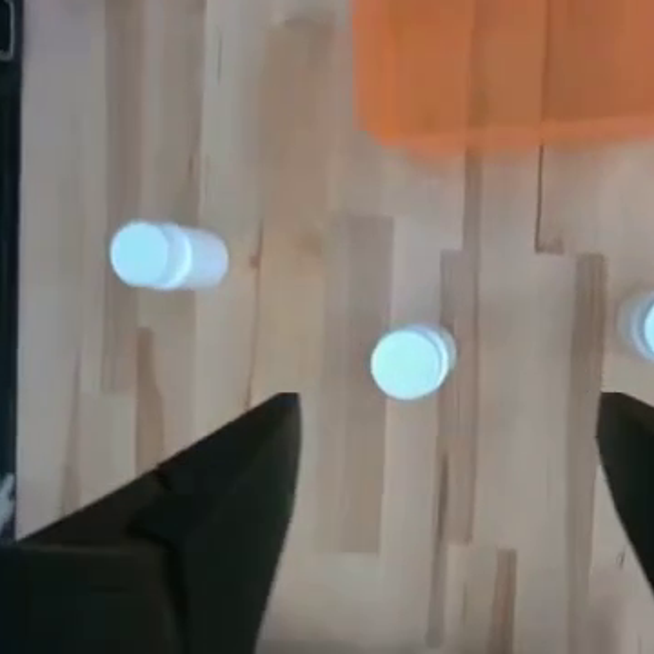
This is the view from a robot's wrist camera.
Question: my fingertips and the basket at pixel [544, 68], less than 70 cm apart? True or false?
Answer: True

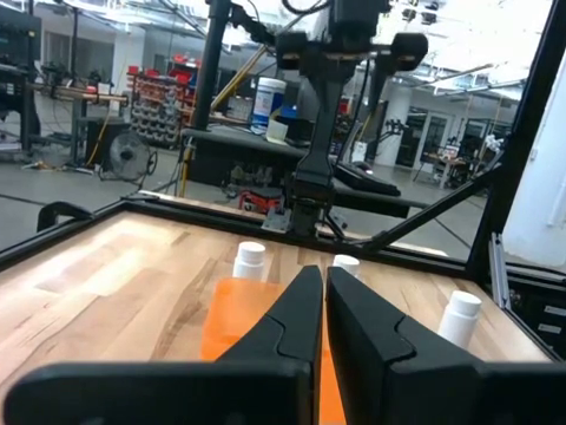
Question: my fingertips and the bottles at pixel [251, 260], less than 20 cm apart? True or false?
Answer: False

